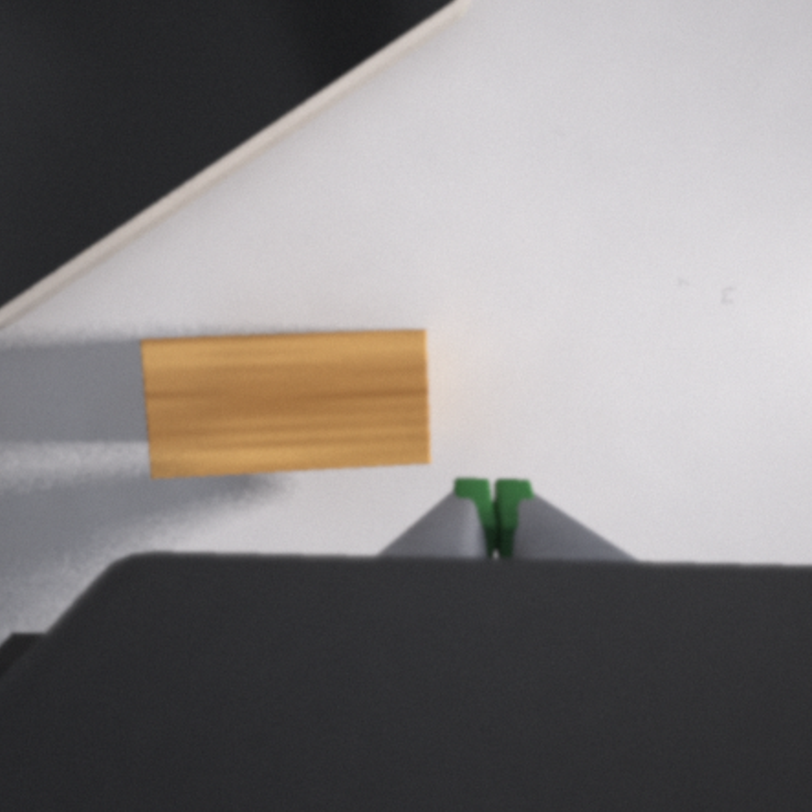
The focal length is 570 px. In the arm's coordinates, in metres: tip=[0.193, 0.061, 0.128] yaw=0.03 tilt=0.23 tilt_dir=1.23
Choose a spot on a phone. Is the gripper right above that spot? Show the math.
Phone: pixel (110, 87)
Where the gripper would land: (468, 460)
Offset right in the picture ≈ -0.085 m
Offset up in the picture ≈ 0.087 m
Picture right, in the arm's axes = (cos(yaw), sin(yaw)) = (cos(0.03), sin(0.03)) = (1.000, 0.030)
Picture up, in the arm's axes = (-sin(yaw), cos(yaw)) = (-0.030, 1.000)
Move = offset right × picture right + offset up × picture up = -0.085 × (1.000, 0.030) + 0.087 × (-0.030, 1.000) = (-0.088, 0.084) m
Goal = tip + move = (0.193, 0.061) + (-0.088, 0.084) = (0.105, 0.145) m
Distance to move = √((-0.088)² + 0.084²) = 0.122 m
Lined up (within 0.02 m)? 0.122 ≥ 0.02, so no
